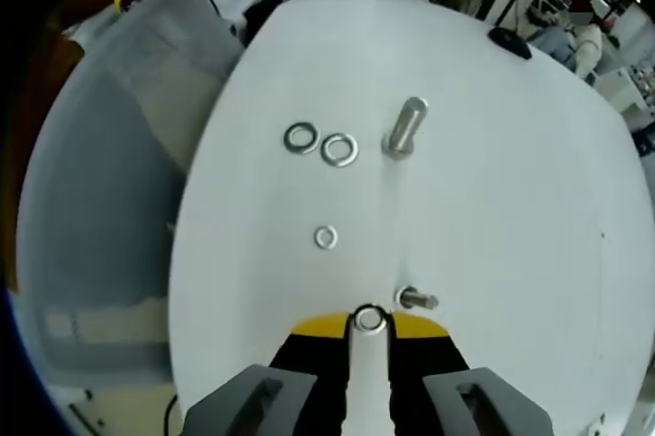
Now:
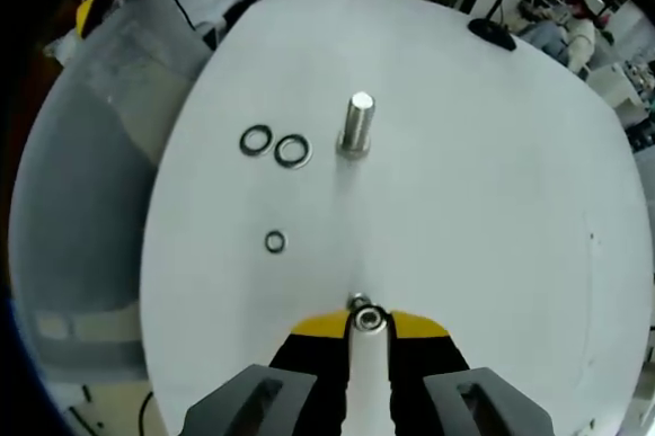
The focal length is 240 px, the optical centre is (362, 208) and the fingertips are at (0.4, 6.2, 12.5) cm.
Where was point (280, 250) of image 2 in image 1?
[329, 246]
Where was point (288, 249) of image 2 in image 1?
[337, 245]
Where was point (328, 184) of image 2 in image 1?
[374, 182]
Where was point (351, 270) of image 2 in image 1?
[396, 268]
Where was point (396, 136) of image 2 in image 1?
[435, 139]
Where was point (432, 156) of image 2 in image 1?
[467, 158]
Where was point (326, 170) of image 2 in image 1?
[372, 169]
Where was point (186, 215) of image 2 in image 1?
[224, 211]
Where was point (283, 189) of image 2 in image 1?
[329, 187]
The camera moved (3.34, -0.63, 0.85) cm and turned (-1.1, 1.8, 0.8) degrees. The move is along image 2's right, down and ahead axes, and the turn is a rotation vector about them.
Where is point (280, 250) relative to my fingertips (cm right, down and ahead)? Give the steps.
Match in image 1: (329, 246)
Lens distortion: too large to triangulate
Depth by eye ≈ 18.4 cm
Right of the camera ≈ -6.7 cm
Down from the camera ≈ 3.3 cm
From the fingertips = (right, down, depth) - fingertips = (-6.7, 3.3, 18.4) - (0.4, 6.2, 12.5) = (-7.1, -2.9, 5.9) cm
Is that point where the fingertips would close? no
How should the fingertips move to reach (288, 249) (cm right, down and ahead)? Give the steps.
Match in image 1: (337, 245)
Lens distortion: too large to triangulate
Depth by eye ≈ 18.6 cm
Right of the camera ≈ -6.0 cm
Down from the camera ≈ 3.3 cm
From the fingertips = (right, down, depth) - fingertips = (-6.0, 3.3, 18.6) - (0.4, 6.2, 12.5) = (-6.4, -2.9, 6.1) cm
Is that point where the fingertips would close? no
